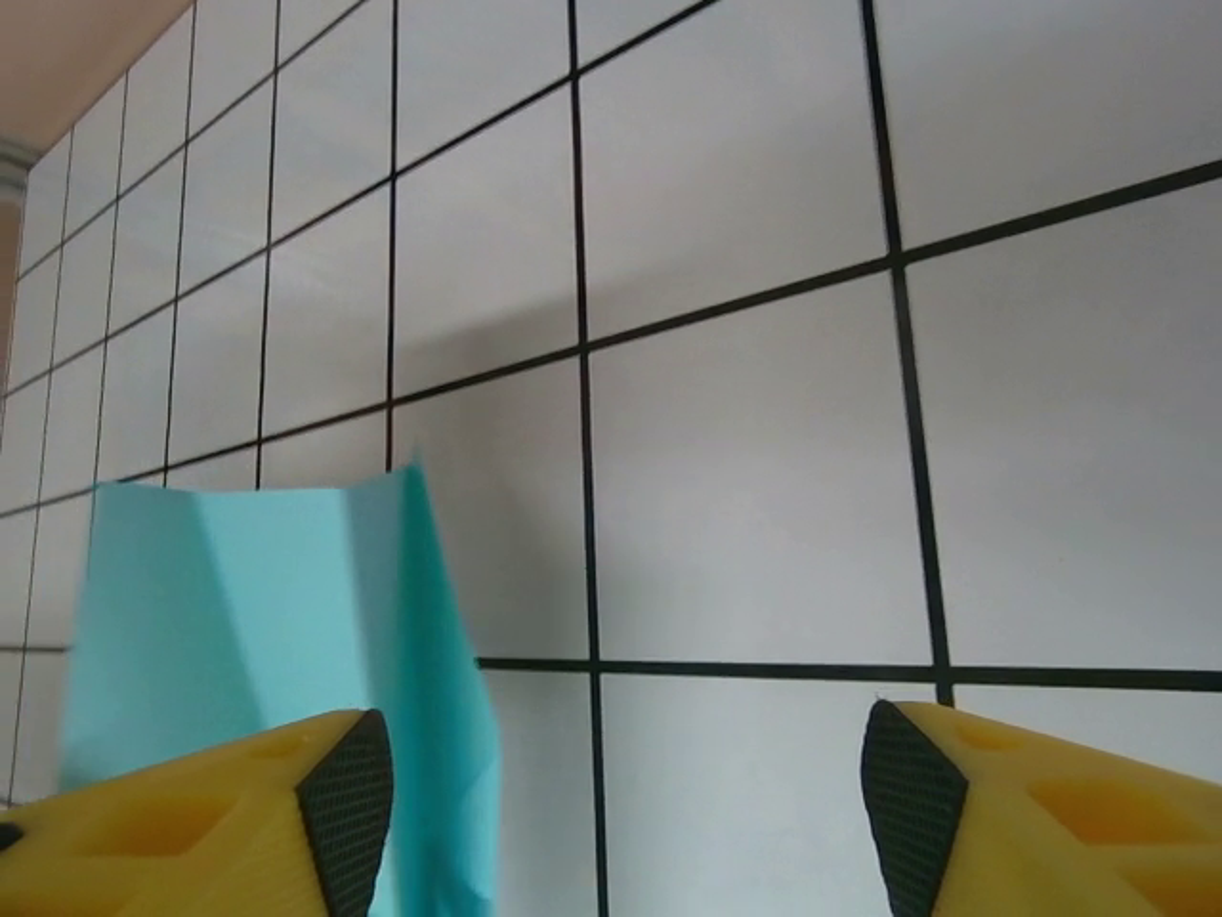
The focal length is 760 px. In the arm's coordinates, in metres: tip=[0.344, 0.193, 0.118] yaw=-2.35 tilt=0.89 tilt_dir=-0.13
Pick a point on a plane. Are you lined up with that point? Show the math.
Plane: at (231, 612)
Spot straight below the gripper: (898, 684)
Error right in the picture ≈ -0.141 m
Error up in the picture ≈ 0.019 m
Picture right, in the arm's axes = (cos(yaw), sin(yaw)) = (cos(-2.35), sin(-2.35)) = (-0.703, -0.711)
Picture up, in the arm's axes = (-sin(yaw), cos(yaw)) = (0.711, -0.703)
Move = error right * picture right + error up * picture up = -0.141 * (-0.703, -0.711) + 0.019 * (0.711, -0.703) = (0.113, 0.087) m
New position = tip + move = (0.344, 0.193) + (0.113, 0.087) = (0.457, 0.280) m
Distance to move = sqrt(0.113^2 + 0.087^2) = 0.143 m
Lined up (within 0.02 m)? 0.143 >= 0.02, so no
